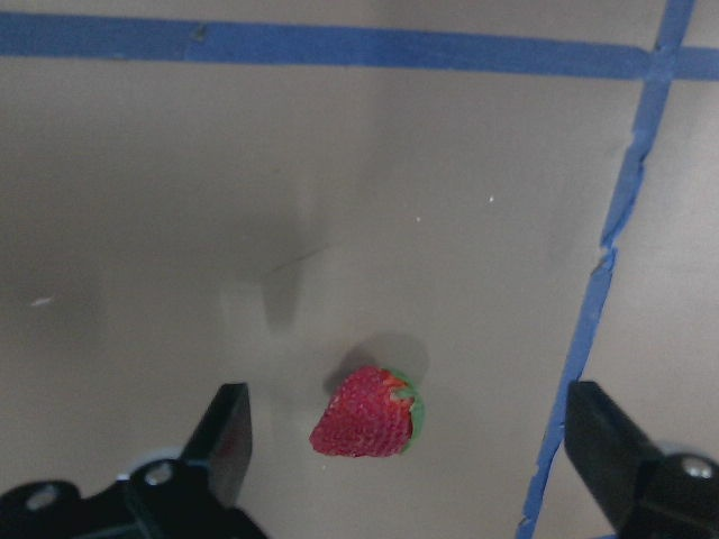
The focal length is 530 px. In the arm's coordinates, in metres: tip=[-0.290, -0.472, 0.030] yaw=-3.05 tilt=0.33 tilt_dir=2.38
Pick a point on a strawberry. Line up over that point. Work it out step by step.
Strawberry: pixel (370, 412)
Going straight down, the gripper lands at: (383, 340)
Offset right in the image ≈ -0.010 m
Offset up in the image ≈ -0.011 m
Image right, in the arm's axes = (cos(yaw), sin(yaw)) = (cos(-3.05), sin(-3.05)) = (-0.996, -0.091)
Image up, in the arm's axes = (-sin(yaw), cos(yaw)) = (0.091, -0.996)
Move = offset right * image right + offset up * image up = -0.010 * (-0.996, -0.091) + (-0.011) * (0.091, -0.996) = (0.009, 0.012) m
New position = tip + move = (-0.290, -0.472) + (0.009, 0.012) = (-0.281, -0.460) m
Distance to move = sqrt(0.009^2 + 0.012^2) = 0.015 m
Lined up before the move (within 0.02 m)? 0.015 < 0.02, so yes
